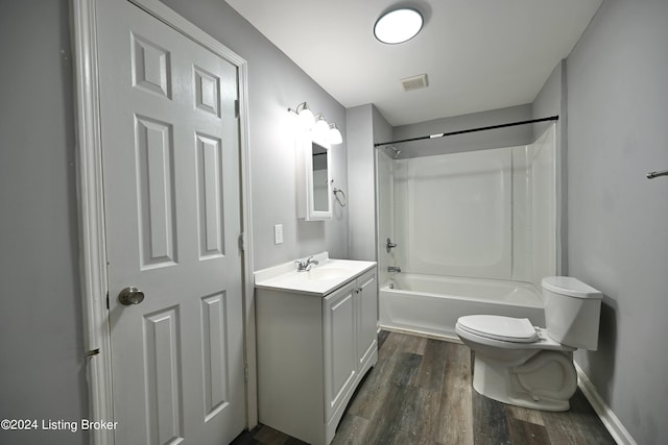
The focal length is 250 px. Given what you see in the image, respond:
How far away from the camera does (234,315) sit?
1.38 meters

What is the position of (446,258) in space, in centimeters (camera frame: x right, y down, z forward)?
(141, 46, 316)

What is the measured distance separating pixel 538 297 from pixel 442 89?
225 cm

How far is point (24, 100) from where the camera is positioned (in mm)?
729

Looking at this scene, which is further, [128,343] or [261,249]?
[261,249]

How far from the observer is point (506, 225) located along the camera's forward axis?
2.87 metres

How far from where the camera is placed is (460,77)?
217 cm

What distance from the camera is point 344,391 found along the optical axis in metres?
1.54

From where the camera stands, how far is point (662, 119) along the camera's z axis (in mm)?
1048

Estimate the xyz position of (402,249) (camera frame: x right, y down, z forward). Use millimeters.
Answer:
(908, 360, 3344)

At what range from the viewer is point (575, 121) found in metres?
1.82

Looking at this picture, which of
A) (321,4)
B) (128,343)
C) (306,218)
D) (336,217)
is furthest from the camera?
(336,217)

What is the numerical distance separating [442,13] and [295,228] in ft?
5.31

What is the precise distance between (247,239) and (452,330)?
213cm

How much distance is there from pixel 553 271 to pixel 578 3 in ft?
6.04

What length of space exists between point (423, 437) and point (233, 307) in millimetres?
1253

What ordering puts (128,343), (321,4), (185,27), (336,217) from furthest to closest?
(336,217) → (321,4) → (185,27) → (128,343)

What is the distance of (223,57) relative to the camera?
1.34 m

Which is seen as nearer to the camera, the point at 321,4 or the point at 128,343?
the point at 128,343

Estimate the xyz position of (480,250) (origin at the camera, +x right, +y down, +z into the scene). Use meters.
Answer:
(1.74, 0.34, 2.99)

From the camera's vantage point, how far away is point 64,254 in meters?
0.80

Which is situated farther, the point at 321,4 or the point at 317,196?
the point at 317,196

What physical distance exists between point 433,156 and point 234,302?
2.84 m
